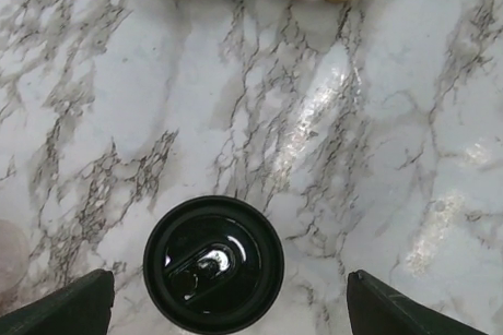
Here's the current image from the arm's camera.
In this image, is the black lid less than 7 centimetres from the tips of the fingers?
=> no
